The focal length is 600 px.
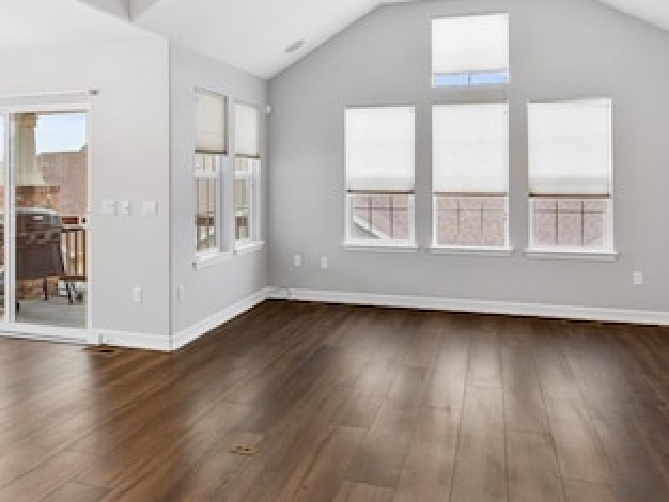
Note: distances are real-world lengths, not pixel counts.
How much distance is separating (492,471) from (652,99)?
4645 mm

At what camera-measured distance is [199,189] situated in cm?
571

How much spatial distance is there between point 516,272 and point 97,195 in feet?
14.3

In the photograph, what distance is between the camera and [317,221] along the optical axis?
7165 mm

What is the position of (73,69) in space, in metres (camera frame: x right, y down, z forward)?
(-2.34, -1.63, 5.03)

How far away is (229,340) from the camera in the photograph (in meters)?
5.45

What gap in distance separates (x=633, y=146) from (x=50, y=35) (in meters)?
5.62

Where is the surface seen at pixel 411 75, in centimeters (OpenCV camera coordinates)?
(84, -199, 677)

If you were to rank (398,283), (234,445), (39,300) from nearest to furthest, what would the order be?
1. (234,445)
2. (39,300)
3. (398,283)

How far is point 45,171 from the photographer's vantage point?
533 centimetres

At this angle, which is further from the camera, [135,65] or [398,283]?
[398,283]

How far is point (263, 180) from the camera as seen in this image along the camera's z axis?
716 centimetres

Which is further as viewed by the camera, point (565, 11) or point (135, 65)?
point (565, 11)

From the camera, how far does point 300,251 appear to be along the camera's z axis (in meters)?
7.27

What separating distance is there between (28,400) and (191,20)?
3.11 meters

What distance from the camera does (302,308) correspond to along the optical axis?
6.82m

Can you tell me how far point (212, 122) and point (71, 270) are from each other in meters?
1.99

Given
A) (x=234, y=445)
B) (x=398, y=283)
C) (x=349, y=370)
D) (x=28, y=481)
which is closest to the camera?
(x=28, y=481)

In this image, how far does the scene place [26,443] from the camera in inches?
127

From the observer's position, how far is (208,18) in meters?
4.77

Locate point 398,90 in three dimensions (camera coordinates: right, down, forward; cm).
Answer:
(70, -184, 682)

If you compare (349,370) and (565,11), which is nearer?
(349,370)

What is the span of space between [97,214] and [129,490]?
2.99m
